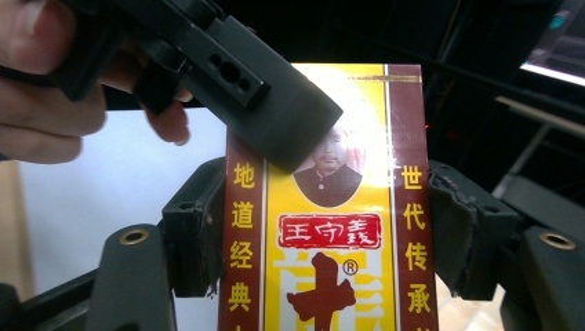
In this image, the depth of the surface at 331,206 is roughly 74 mm.
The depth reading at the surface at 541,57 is 1326 mm.
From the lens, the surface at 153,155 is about 447 mm away.
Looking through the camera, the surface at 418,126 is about 79 mm away.
